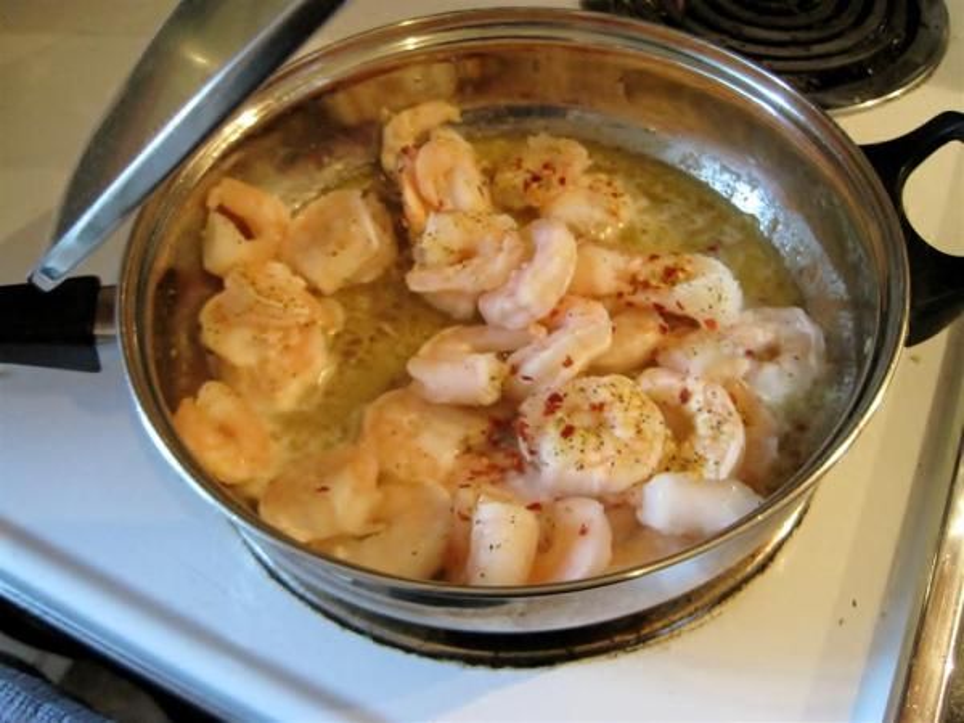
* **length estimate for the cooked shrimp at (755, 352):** 6.5 cm
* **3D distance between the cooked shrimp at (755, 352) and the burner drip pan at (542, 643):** 14.8 cm
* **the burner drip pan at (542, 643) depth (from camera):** 61.9 cm
